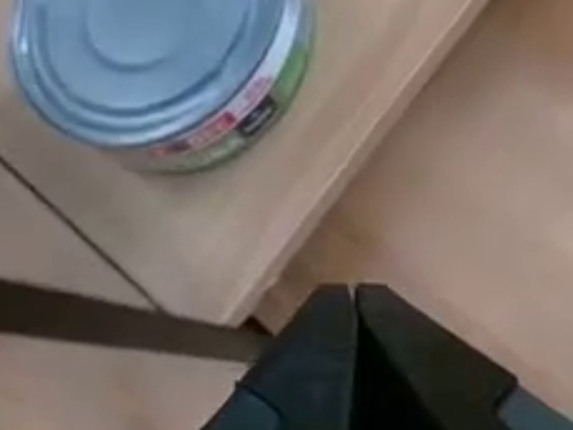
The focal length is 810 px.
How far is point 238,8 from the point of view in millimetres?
214

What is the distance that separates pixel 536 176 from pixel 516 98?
0.088 ft

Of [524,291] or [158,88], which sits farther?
[524,291]

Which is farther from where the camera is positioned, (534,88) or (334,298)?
(534,88)

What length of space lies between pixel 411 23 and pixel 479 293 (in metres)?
0.085

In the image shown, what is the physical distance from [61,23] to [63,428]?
141mm

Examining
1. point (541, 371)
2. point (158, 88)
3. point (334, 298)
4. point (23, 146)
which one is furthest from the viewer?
point (23, 146)

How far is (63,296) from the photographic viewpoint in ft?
0.525

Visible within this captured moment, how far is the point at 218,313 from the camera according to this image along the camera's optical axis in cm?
23.1

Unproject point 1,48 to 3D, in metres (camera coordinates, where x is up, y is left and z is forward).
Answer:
(0.058, 0.099, 0.279)

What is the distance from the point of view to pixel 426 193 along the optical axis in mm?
265

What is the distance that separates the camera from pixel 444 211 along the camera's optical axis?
26.2 cm

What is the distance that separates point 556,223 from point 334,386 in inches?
7.56

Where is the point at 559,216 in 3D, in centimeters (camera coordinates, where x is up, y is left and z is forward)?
(0.0, -8.4, 25.1)

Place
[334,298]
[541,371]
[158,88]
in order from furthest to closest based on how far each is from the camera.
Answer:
[541,371]
[158,88]
[334,298]

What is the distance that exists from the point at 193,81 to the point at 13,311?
87 millimetres

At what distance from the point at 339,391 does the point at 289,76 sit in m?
0.163

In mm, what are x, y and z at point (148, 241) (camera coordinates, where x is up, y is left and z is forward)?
(-8, 41, 243)

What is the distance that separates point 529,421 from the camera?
69 millimetres

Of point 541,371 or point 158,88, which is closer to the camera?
point 158,88

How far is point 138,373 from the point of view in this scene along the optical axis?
282 millimetres

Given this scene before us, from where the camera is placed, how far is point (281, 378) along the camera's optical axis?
77 millimetres

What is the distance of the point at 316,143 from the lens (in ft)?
0.764
